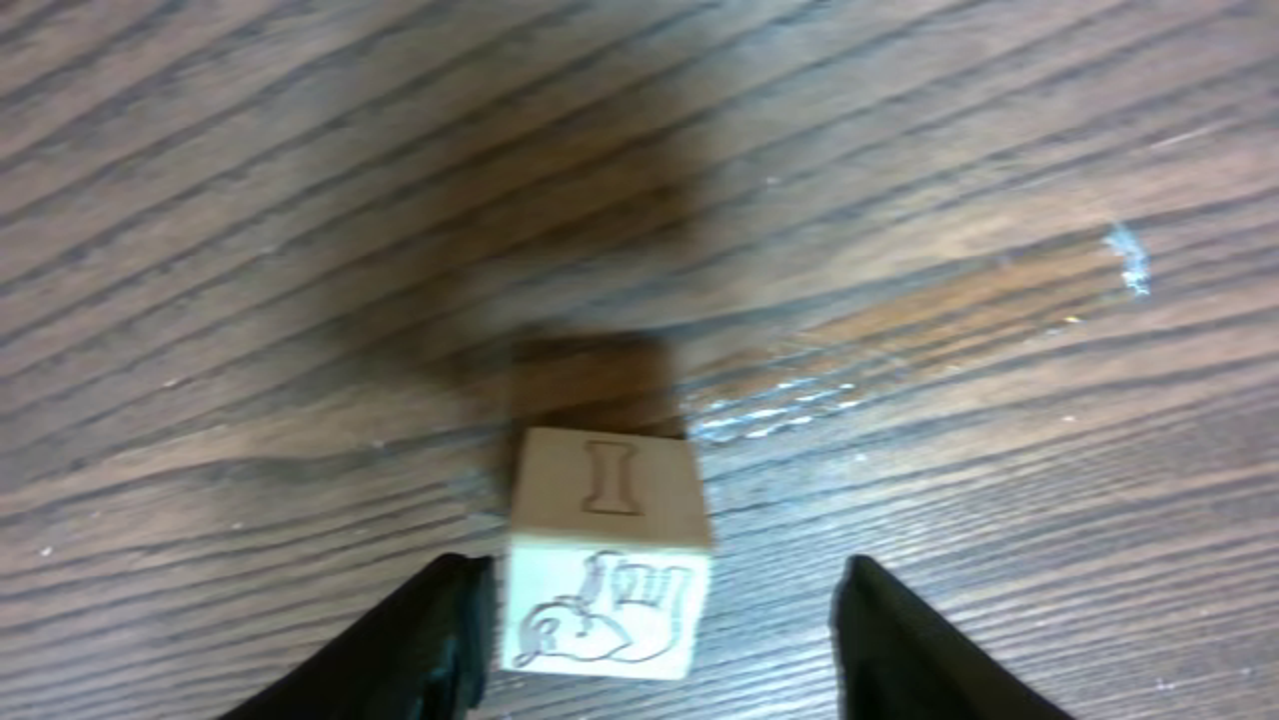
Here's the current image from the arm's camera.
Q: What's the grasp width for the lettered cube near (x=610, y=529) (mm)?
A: Approximately 29 mm
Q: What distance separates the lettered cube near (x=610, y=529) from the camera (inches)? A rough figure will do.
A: Approximately 4 in
